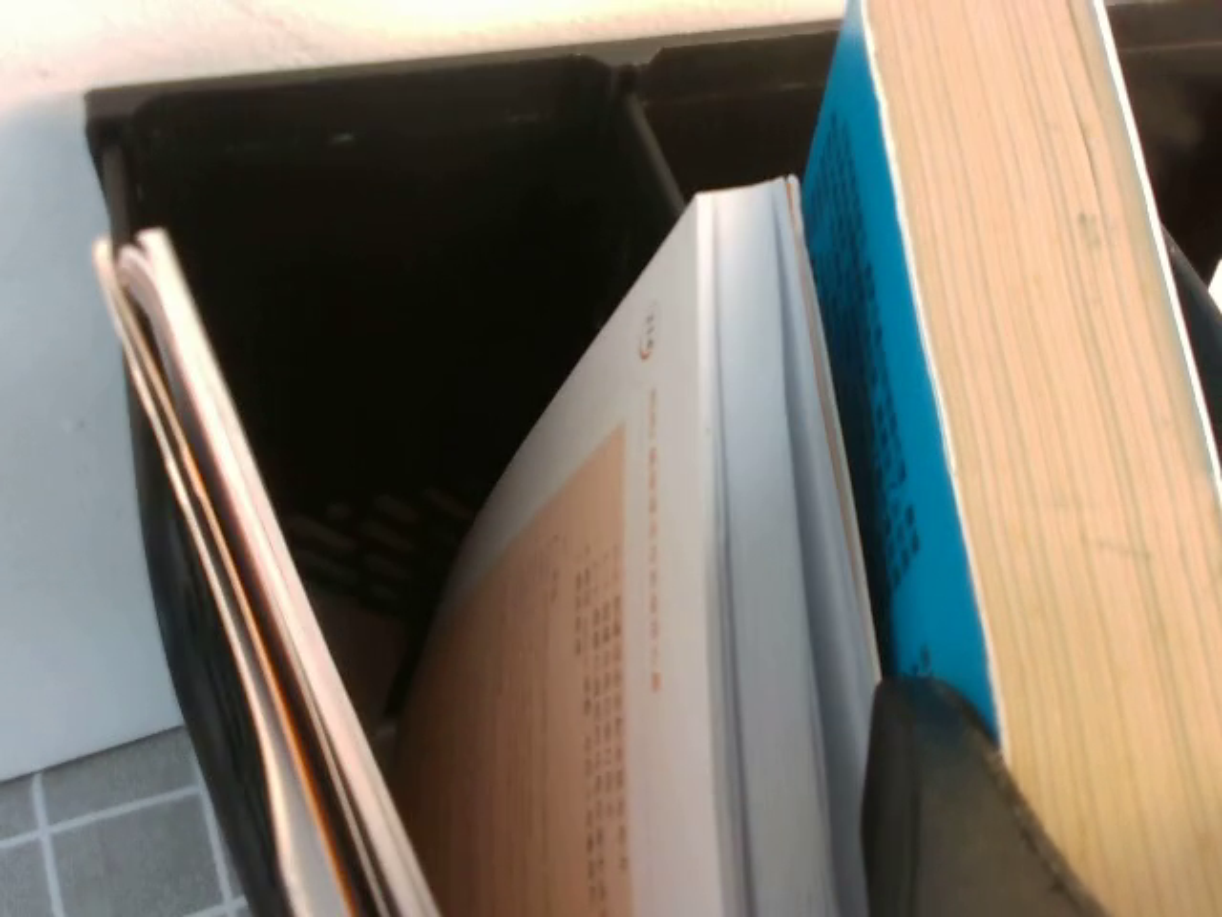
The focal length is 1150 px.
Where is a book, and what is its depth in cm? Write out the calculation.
Pixel: (1033, 453)
Endpoints: (854, 489), (1207, 426)
Span in the image = sqrt((1207 - 854)**2 + (489 - 426)**2) = 359 px
True span ~ 4.0 cm
Depth = focal length * true span / span in the image = 1150 * 4.0 / 359 = 12.8 cm
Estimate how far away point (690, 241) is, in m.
0.162
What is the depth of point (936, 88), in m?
0.135
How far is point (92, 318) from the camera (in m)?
0.244
